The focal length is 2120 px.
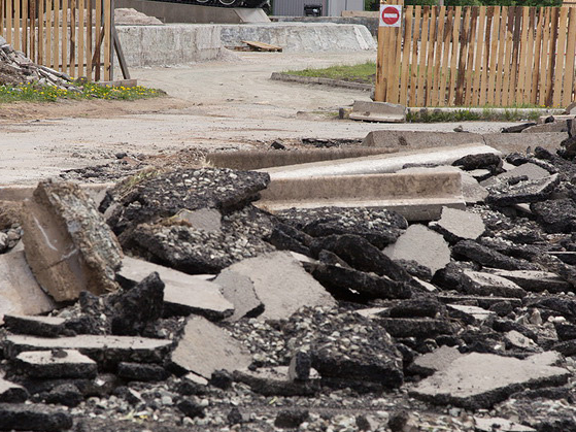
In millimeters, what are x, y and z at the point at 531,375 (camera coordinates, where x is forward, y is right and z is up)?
(9019, 1032, -678)

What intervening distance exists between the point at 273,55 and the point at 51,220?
191 ft

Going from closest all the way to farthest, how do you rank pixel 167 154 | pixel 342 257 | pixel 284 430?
pixel 284 430, pixel 342 257, pixel 167 154

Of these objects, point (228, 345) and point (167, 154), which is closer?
point (228, 345)

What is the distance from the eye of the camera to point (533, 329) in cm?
1080

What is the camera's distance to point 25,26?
38.2m

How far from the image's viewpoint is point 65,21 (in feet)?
127

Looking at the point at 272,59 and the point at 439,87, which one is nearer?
the point at 439,87

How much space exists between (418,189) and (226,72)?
125 ft

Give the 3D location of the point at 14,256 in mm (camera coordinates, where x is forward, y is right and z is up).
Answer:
(10185, -1312, -193)

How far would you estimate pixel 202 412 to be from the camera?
27.0ft

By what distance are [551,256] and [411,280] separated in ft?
8.50

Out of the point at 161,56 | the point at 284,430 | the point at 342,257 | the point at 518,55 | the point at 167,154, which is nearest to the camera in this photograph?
the point at 284,430

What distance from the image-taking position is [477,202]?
1593 cm

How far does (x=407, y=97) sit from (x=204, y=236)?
23.8 metres

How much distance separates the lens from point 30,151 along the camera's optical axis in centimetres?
2319

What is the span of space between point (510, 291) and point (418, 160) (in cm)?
553

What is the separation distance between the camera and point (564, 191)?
16.6 metres

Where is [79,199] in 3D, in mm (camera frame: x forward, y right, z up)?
(10565, -1037, 82)

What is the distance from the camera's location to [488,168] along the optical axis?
57.1 feet

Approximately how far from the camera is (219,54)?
62.8 meters

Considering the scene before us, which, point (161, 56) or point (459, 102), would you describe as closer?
point (459, 102)

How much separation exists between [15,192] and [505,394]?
6.09 meters
